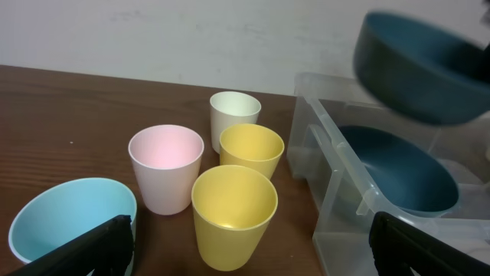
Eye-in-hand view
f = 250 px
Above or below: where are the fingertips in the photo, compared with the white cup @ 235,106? In the photo, the fingertips are below the white cup @ 235,106.
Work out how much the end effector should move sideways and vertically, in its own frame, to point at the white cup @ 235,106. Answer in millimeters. In the gripper's frame, pointing the fingers straight at the white cup @ 235,106 calls for a shift of 18 millimeters to the left and 55 millimeters down.
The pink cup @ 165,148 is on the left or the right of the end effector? In the photo, the pink cup @ 165,148 is found to the left of the gripper.
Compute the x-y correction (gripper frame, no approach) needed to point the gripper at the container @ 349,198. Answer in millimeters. The alignment correction needed for the container @ 349,198 in gripper coordinates is 82 millimeters to the right and 58 millimeters down.
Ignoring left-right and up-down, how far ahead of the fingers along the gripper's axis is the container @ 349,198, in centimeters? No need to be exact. Only counting the approach direction, the container @ 349,198 is forward of the fingertip plane by 9 centimeters.
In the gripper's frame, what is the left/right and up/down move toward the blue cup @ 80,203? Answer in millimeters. To center the blue cup @ 80,203 on the tool axis, the gripper moves 139 millimeters to the left and 68 millimeters down.
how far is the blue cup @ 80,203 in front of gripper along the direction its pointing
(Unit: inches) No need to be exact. The fingertips would come level with the blue cup @ 80,203 after a forward move of 4 inches.
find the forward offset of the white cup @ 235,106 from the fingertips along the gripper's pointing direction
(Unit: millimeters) To be level with the white cup @ 235,106, the gripper must still advance 301 millimeters.
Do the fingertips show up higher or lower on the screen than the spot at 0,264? The fingertips are higher in the image.
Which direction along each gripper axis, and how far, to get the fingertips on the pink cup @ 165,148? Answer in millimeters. The hand-frame displacement from the fingertips to the pink cup @ 165,148 is 96 millimeters to the left, 68 millimeters down and 189 millimeters forward.
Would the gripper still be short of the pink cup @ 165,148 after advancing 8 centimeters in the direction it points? yes
